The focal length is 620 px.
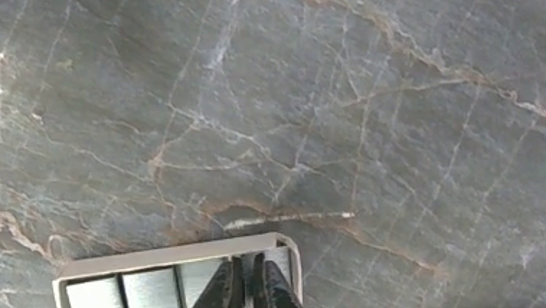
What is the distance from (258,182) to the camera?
15.7cm

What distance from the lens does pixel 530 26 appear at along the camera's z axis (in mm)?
151

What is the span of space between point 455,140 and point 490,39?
25mm

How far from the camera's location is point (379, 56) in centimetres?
15.1

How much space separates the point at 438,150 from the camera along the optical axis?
0.16 m

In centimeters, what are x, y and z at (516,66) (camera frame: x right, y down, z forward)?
(5.8, -2.1, 15.3)

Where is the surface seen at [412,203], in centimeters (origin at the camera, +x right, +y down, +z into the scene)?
(3.6, 1.3, 16.0)

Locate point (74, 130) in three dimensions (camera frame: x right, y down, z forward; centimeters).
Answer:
(-4.9, -0.6, 15.2)

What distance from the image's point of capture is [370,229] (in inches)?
6.37

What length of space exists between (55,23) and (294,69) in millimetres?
57

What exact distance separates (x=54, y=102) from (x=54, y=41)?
0.048 feet

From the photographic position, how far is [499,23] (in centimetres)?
15.0

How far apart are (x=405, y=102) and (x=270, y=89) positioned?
0.03 meters

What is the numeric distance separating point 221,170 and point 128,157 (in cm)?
2.3

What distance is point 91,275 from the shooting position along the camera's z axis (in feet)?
0.52

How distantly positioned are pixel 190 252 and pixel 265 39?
57 millimetres

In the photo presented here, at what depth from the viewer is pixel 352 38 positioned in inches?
5.88

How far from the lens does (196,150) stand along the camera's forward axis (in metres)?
0.15
